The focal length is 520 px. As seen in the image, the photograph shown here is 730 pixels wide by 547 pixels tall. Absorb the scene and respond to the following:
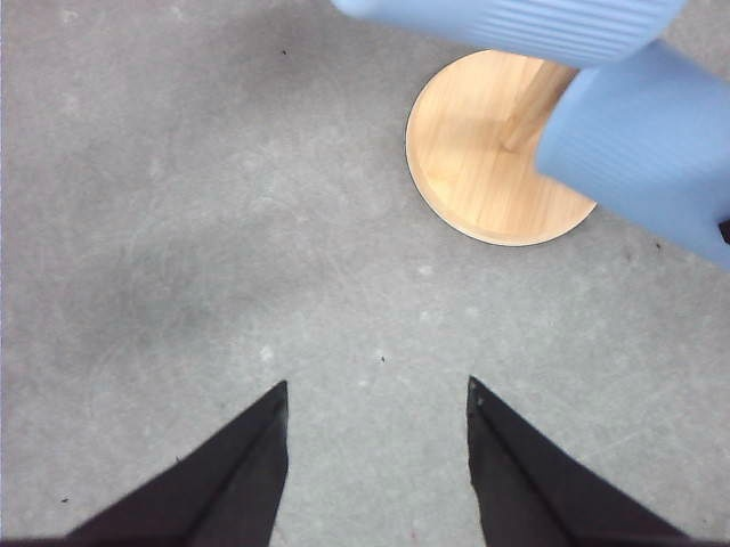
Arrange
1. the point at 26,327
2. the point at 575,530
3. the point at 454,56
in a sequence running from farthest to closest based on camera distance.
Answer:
1. the point at 454,56
2. the point at 26,327
3. the point at 575,530

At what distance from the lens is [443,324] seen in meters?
0.368

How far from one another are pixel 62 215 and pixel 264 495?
350 mm

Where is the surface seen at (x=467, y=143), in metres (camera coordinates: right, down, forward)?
(0.065, -0.096, 0.384)

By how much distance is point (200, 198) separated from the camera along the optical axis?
0.378 m

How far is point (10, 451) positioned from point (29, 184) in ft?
0.606

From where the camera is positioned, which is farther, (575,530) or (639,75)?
(639,75)

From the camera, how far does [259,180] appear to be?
15.09 inches

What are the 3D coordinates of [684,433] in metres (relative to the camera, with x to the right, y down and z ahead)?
(0.211, 0.112, 0.361)

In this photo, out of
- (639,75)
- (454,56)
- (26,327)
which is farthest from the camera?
(454,56)

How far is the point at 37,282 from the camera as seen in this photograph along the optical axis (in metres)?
0.360

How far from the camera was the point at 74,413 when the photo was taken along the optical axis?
344mm

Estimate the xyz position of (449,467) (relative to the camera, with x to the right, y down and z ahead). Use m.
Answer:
(0.047, 0.131, 0.349)

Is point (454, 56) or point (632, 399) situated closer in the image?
point (632, 399)

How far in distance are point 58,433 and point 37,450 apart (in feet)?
0.055

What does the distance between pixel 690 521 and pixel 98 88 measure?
0.522m

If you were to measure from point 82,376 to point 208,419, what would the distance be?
89mm

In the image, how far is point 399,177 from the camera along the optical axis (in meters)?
0.389

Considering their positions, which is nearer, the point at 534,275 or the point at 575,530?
the point at 575,530

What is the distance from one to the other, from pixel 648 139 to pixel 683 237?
0.158ft

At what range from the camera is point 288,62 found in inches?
15.89

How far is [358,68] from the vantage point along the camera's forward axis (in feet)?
1.330

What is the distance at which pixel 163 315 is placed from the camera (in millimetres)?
360
